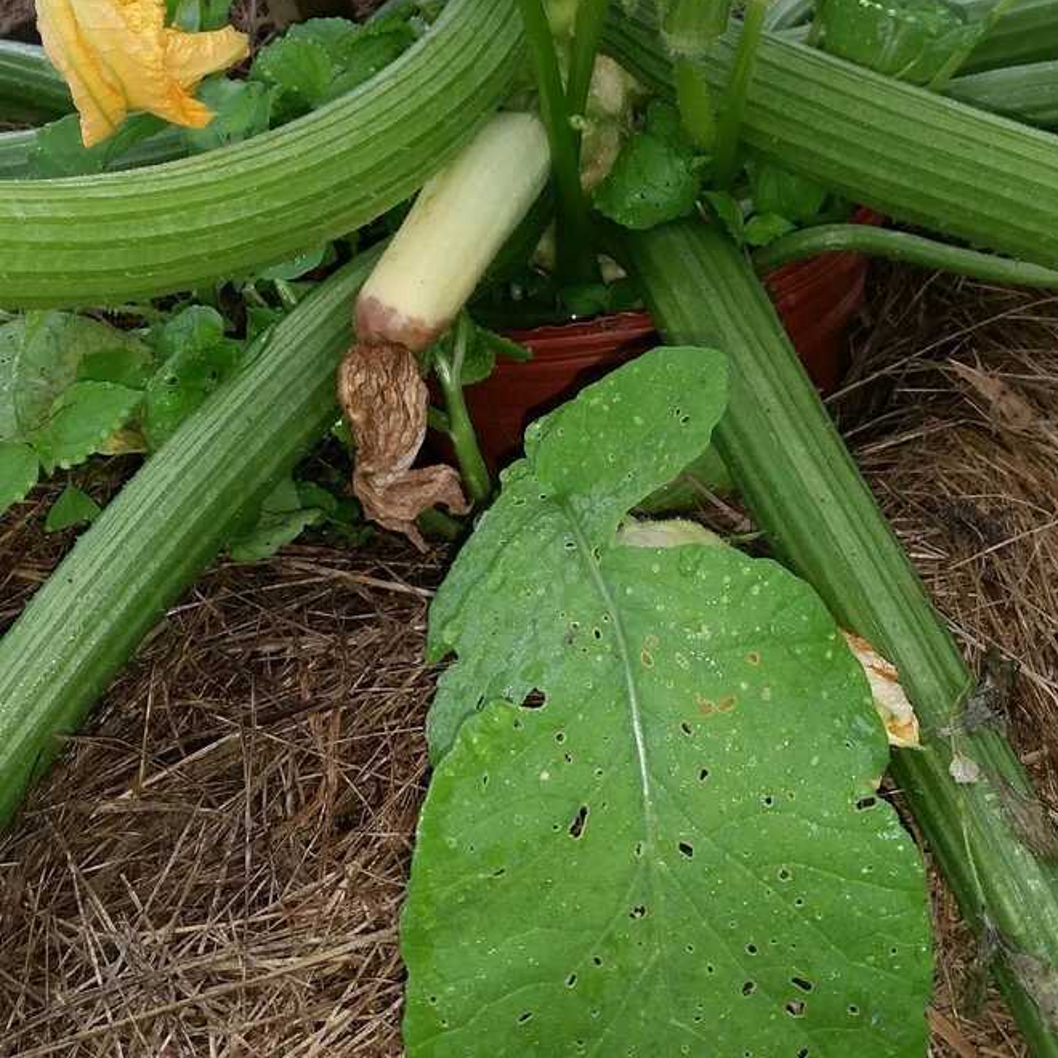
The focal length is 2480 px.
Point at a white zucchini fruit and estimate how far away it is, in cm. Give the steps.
Pixel: (454, 234)
Opposite edges: (375, 343), (537, 119)
Apparent span = sqrt((537 - 375)**2 + (343 - 119)**2) = 276 px
Physical span ~ 10.3 cm
Distance = focal length * physical span / apparent span = 2480 * 10.3 / 276 = 92.6 cm
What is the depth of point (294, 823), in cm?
91.9
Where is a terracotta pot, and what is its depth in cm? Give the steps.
Pixel: (633, 334)
Opposite edges: (470, 401), (861, 292)
Apparent span = sqrt((861 - 470)**2 + (401 - 292)**2) = 406 px
Physical span ~ 16.6 cm
Distance = focal length * physical span / apparent span = 2480 * 16.6 / 406 = 101.4 cm
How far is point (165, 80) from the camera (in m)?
0.779
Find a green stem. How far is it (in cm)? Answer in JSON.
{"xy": [549, 104], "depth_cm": 91.0}
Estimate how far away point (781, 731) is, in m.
0.761
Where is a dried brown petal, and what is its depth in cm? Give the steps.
Pixel: (393, 440)
Opposite edges: (367, 345), (422, 550)
Apparent span = sqrt((422 - 367)**2 + (550 - 345)**2) = 212 px
Physical span ~ 7.8 cm
Distance = focal length * physical span / apparent span = 2480 * 7.8 / 212 = 91.2 cm
